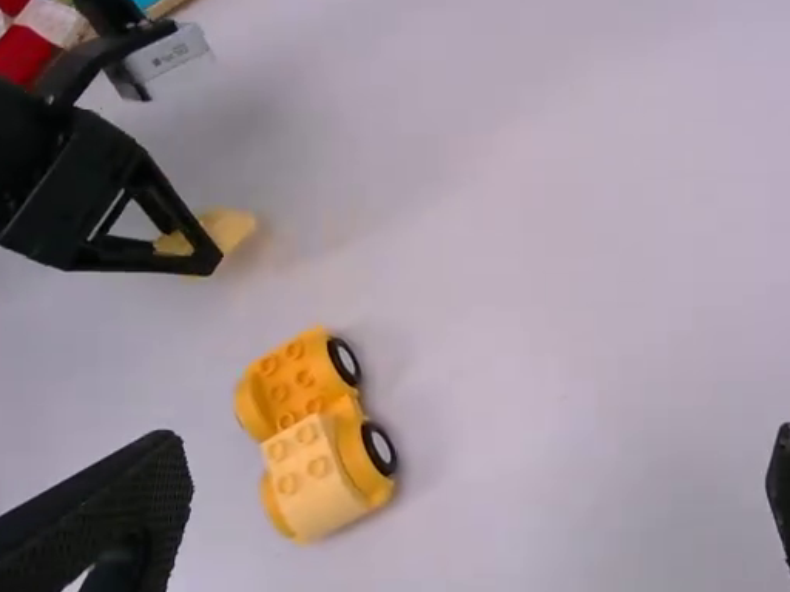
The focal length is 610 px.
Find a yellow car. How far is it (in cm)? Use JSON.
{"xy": [320, 441], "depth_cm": 27.4}
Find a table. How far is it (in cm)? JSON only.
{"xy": [594, 218], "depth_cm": 31.9}
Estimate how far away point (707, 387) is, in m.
0.277
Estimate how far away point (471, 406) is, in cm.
30.2
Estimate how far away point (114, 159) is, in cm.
26.5
